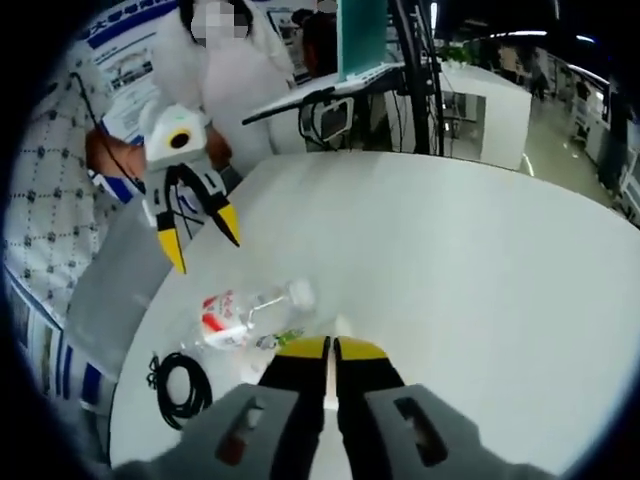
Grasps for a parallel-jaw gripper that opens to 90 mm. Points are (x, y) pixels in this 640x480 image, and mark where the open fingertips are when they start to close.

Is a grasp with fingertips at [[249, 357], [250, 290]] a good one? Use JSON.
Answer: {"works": true}

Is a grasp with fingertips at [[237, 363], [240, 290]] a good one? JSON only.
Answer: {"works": true}

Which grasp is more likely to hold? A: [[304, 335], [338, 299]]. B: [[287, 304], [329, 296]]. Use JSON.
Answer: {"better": "B", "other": "slips"}

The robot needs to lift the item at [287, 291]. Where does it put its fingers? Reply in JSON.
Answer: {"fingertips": [[291, 320], [326, 288]]}

